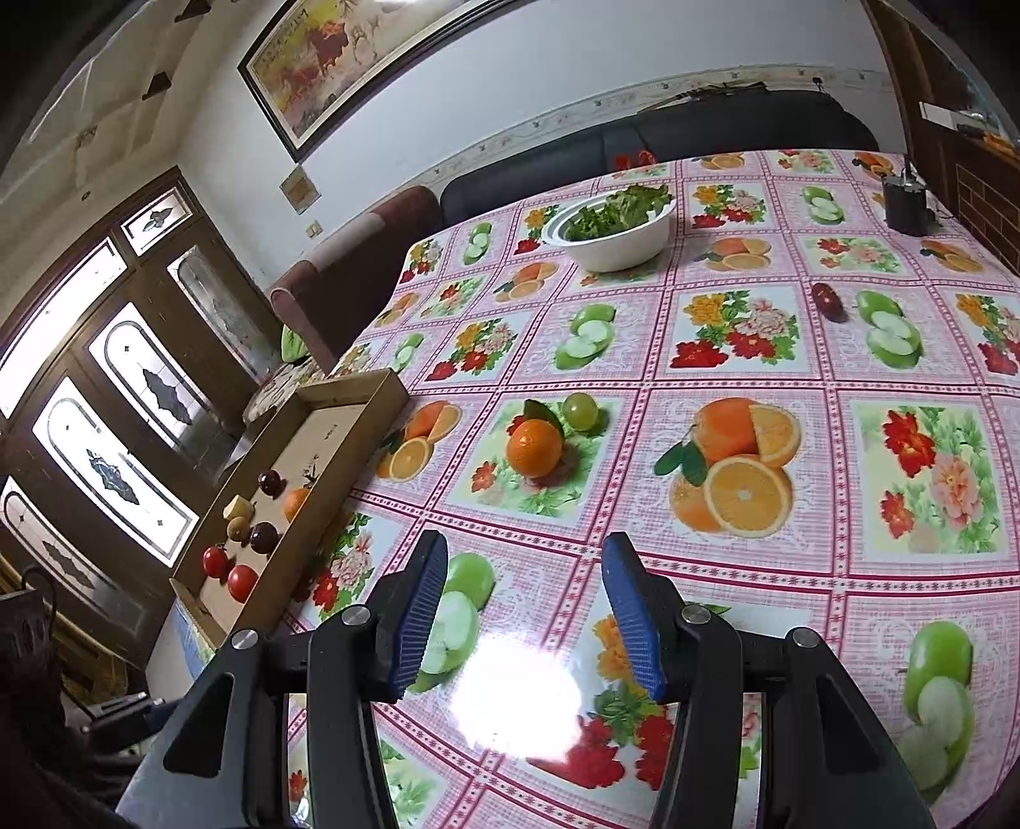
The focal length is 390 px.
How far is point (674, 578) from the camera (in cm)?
15.9
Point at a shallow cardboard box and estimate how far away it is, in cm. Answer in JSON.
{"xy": [342, 418], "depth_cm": 41.2}
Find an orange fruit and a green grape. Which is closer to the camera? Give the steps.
Orange fruit: at (749, 496), depth ≈ 16.7 cm
Green grape: at (579, 407), depth ≈ 23.8 cm
Depths: 16.7 < 23.8
Answer: orange fruit
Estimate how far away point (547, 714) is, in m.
0.138
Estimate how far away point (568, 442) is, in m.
0.246
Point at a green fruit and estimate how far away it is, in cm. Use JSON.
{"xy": [469, 574], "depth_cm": 21.0}
